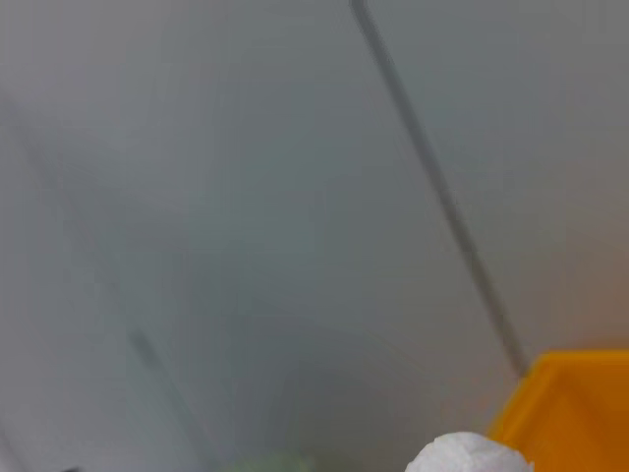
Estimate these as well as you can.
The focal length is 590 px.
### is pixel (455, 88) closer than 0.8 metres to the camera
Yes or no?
Yes.

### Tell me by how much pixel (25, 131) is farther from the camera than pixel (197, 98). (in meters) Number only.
0.102

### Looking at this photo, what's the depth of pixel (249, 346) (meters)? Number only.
0.548

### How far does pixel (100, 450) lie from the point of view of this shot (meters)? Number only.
0.719

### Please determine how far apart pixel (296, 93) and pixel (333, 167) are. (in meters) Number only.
0.060

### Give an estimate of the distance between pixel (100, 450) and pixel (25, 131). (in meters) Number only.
0.385

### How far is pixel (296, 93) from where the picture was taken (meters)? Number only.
0.432

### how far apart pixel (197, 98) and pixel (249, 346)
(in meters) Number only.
0.225

